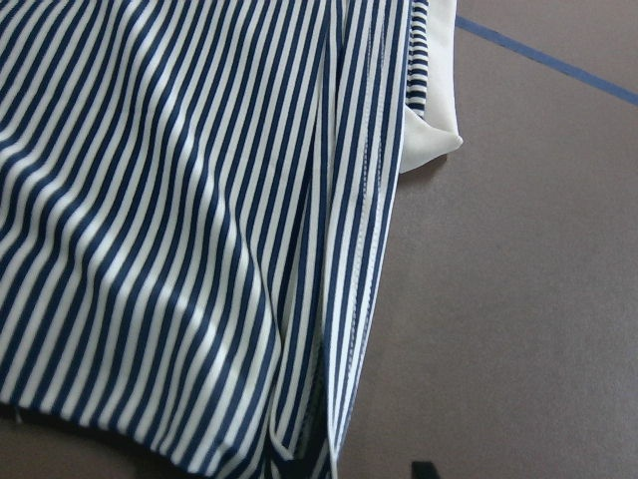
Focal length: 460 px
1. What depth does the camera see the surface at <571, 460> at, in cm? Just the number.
18.5
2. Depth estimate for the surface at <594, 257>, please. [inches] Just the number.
9.1
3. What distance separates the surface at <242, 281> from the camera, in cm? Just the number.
16.9
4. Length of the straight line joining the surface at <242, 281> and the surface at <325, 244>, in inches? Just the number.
1.4
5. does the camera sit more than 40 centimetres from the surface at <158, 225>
nope
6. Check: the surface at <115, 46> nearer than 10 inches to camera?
yep
